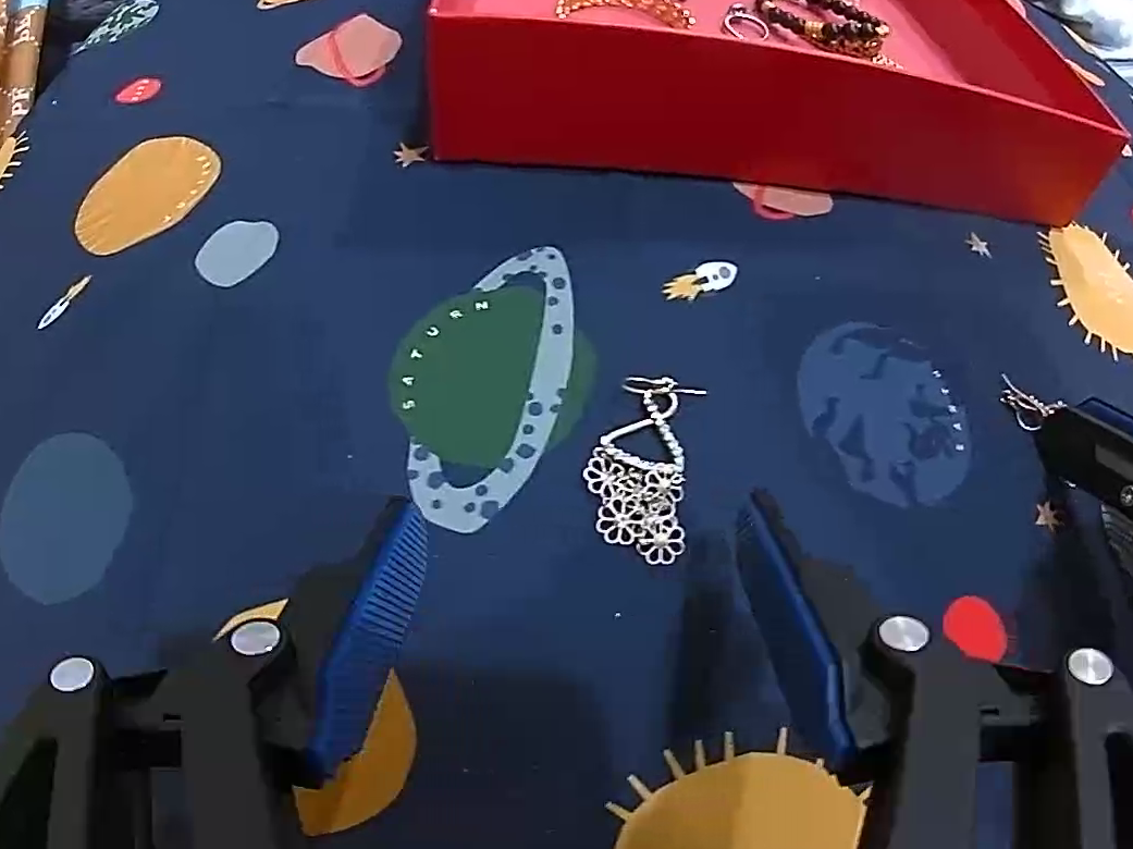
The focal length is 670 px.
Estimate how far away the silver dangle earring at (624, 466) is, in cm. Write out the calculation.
Actual span ≈ 2.1 cm
Edge pixels: (588, 462), (683, 474)
Span in pixels = √((683 − 588)² + (474 − 462)²) = 96 px
Distance = focal length × actual span ÷ span in pixels = 670 × 2.1 ÷ 96 = 14.7 cm
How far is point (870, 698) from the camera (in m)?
0.067
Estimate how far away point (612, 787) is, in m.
0.102
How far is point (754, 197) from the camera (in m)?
0.197
